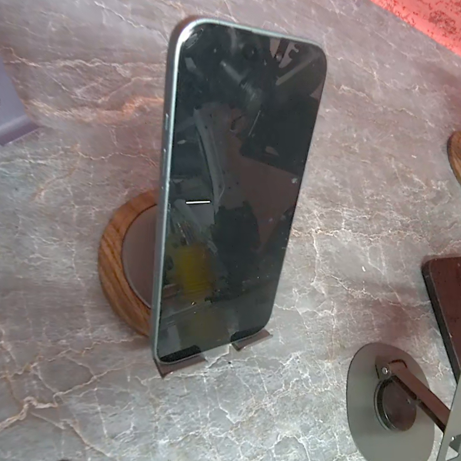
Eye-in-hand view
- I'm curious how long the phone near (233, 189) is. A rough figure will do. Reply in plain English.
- A ruler laid along the phone near (233, 189) would read about 6 inches.
